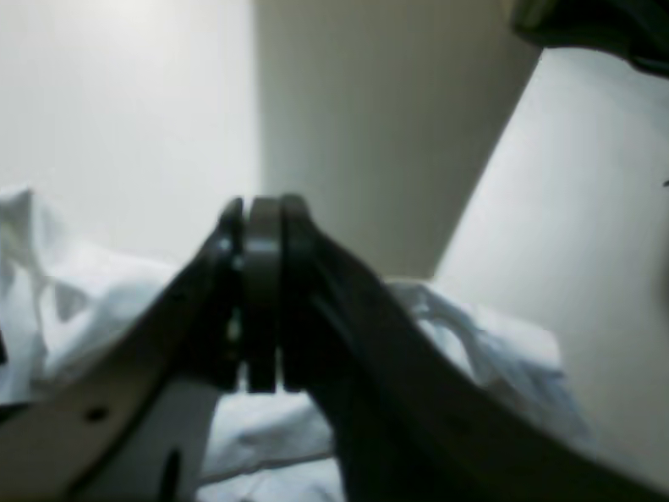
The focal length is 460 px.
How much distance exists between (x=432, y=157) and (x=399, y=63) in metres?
0.075

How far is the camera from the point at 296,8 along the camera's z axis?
1.146 feet

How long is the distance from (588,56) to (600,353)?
0.186 m

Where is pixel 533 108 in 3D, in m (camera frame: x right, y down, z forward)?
(0.122, -0.089, 0.308)

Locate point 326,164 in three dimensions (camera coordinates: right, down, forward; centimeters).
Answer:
(-0.6, -5.7, 30.8)

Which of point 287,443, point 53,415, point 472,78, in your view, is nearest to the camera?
point 53,415

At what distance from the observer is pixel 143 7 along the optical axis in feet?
1.206

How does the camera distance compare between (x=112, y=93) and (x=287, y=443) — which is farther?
(x=112, y=93)

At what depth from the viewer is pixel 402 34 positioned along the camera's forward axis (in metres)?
0.335

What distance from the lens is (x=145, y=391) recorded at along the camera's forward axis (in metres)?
0.060

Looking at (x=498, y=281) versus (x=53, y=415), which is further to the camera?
(x=498, y=281)

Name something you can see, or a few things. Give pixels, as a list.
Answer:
- t-shirt (86, 290)

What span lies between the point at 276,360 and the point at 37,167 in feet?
1.076

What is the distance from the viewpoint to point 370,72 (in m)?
0.327

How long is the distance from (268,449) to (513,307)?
15.3 cm

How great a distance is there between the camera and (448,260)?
0.925 ft

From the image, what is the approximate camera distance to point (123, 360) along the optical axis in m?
0.066

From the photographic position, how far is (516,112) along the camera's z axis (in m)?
0.309
